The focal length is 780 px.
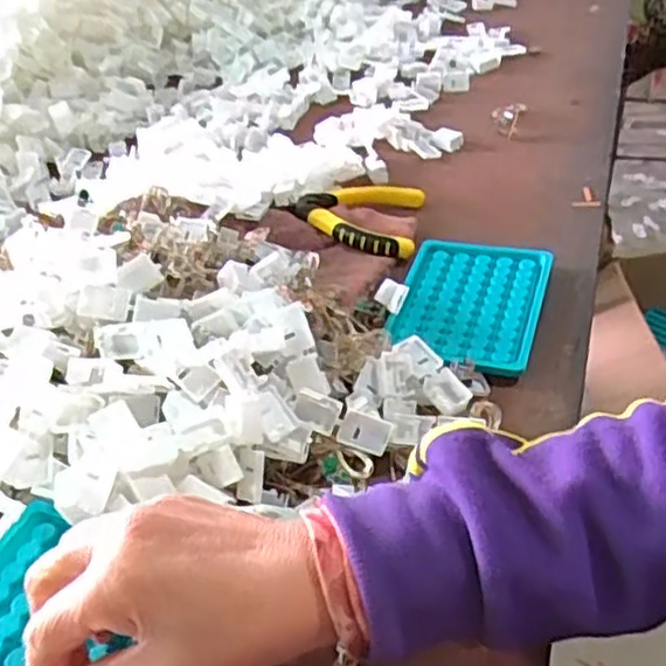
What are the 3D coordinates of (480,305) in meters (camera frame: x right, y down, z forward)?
(0.100, -0.018, 0.530)

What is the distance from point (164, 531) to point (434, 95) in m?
0.650

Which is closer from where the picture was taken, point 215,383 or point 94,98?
point 215,383

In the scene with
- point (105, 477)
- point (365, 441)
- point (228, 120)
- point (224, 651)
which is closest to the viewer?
point (224, 651)

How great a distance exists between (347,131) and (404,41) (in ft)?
0.643

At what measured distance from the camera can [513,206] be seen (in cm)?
67.0

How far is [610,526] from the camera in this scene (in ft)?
0.944

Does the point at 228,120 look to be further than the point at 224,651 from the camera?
Yes

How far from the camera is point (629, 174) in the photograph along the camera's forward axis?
1.987 metres

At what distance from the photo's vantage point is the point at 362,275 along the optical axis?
56.3cm

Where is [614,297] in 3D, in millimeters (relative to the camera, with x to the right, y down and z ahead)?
(516, -65, 1433)

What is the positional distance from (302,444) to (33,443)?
0.462 feet

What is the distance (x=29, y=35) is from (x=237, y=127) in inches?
10.48

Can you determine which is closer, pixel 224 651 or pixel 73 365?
pixel 224 651

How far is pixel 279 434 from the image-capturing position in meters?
0.414

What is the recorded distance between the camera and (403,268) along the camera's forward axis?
59.2 centimetres

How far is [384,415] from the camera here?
0.441m

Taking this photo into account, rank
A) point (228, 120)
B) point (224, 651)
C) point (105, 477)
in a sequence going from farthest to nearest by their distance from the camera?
1. point (228, 120)
2. point (105, 477)
3. point (224, 651)

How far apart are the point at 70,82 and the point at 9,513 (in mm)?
623

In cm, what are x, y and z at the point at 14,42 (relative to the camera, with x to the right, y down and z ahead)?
(-34.4, -31.3, 87.1)

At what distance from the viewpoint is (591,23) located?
96.8 centimetres

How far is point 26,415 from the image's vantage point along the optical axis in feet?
1.368

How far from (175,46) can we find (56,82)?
16.2 centimetres
